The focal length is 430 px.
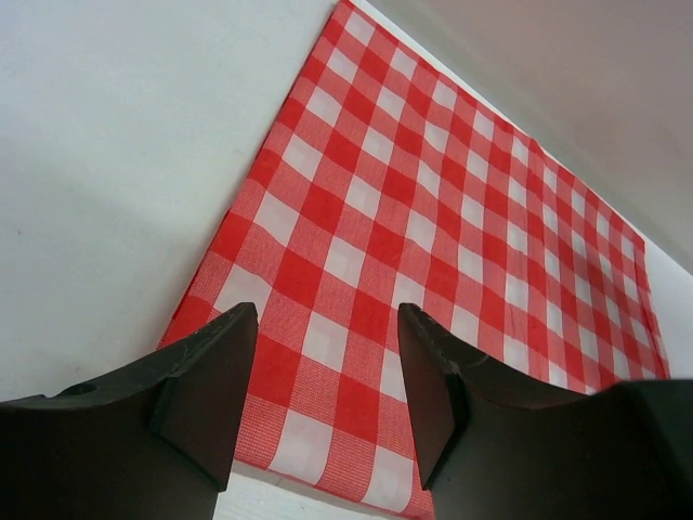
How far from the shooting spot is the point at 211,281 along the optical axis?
0.228m

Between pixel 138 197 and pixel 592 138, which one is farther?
pixel 592 138

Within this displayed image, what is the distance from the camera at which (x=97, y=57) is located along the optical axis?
26.3 cm

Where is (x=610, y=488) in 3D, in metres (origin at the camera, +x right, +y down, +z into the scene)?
(0.024, 0.021, 0.039)

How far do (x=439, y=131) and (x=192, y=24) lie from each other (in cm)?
24.3

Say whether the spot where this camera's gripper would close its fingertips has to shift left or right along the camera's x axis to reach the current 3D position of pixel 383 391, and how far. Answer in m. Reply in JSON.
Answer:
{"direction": "right", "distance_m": 0.027}

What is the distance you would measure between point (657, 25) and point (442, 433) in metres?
0.554

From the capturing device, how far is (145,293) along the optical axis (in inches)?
8.79

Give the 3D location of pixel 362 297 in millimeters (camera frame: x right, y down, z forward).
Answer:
(9, 21, 292)

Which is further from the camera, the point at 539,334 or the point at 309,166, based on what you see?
the point at 539,334

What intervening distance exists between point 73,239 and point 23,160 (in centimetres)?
5.0

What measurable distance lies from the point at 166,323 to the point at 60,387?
0.176 feet

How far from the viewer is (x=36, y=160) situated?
0.722ft

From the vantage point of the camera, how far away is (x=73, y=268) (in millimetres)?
209

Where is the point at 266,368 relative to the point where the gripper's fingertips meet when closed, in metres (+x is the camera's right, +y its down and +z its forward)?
(-0.038, 0.038, 0.076)

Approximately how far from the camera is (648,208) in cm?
63.2

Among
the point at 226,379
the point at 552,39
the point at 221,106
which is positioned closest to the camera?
the point at 226,379

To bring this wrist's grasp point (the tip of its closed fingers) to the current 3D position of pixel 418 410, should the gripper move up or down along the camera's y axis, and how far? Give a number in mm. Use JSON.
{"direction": "down", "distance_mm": 23}

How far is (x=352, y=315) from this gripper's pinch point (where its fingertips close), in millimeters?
131

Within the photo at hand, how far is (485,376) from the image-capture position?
82mm

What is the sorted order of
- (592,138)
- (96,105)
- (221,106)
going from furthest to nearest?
(592,138) > (221,106) > (96,105)

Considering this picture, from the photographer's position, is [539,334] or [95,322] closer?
[95,322]

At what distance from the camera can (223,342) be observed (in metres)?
0.107

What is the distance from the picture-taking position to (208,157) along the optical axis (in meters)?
0.277

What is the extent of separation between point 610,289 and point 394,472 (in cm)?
39.5

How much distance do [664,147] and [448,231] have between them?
39.2 centimetres

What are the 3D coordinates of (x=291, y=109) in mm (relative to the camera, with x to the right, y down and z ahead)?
(-45, -122, 329)
